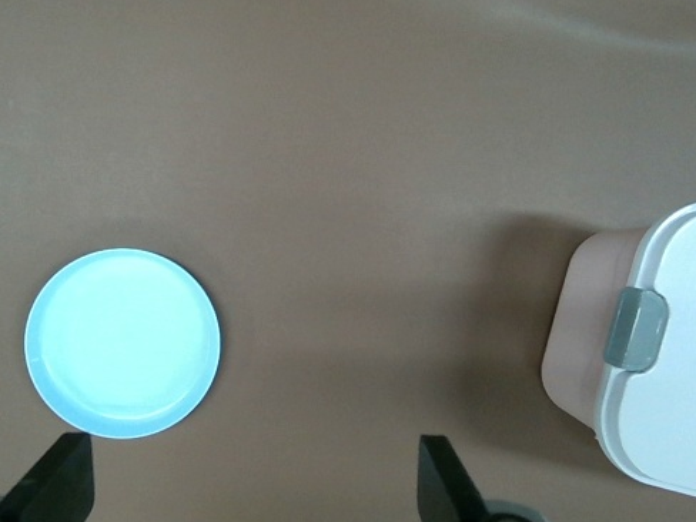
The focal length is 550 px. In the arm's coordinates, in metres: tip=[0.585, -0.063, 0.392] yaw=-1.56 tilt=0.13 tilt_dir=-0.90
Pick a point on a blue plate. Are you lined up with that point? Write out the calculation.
Blue plate: at (121, 330)
Where the gripper would land: (240, 315)
Gap right in the image ≈ -0.118 m
Gap up in the image ≈ -0.011 m
Image right, in the arm's axes = (cos(yaw), sin(yaw)) = (cos(-1.56), sin(-1.56)) = (0.011, -1.000)
Image up, in the arm's axes = (-sin(yaw), cos(yaw)) = (1.000, 0.011)
Move = gap right × image right + gap up × image up = -0.118 × (0.011, -1.000) + (-0.011) × (1.000, 0.011) = (-0.012, 0.118) m
Goal = tip + move = (0.585, -0.063) + (-0.012, 0.118) = (0.573, 0.055) m
Distance to move = √((-0.012)² + 0.118²) = 0.119 m
Lined up (within 0.02 m)? 0.119 ≥ 0.02, so no
